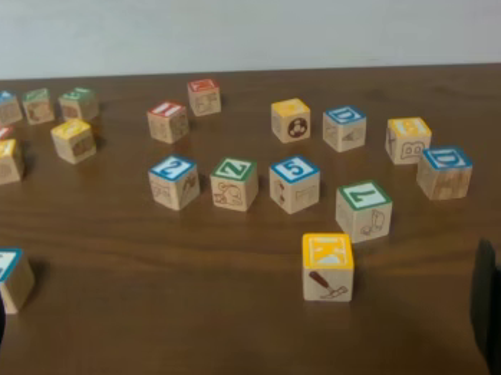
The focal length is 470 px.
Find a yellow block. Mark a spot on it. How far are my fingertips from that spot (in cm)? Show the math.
Where the fingertips would meet: pixel (228, 314), depth ~ 9.5 cm
Yellow block: pixel (328, 260), depth ~ 28.1 cm
Ahead = object depth - fingertip depth = 28.1 - 9.5 = 18.6 cm
Right of the fingertips ~ 6.0 cm
Down from the fingertips ~ 3.6 cm
Straight-line distance = sqrt(ahead**2 + right**2 + down**2) = sqrt(18.6**2 + 6.0**2 + 3.6**2) = 19.9 cm
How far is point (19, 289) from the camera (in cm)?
30.9
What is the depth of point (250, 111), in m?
0.522
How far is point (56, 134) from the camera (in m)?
0.452
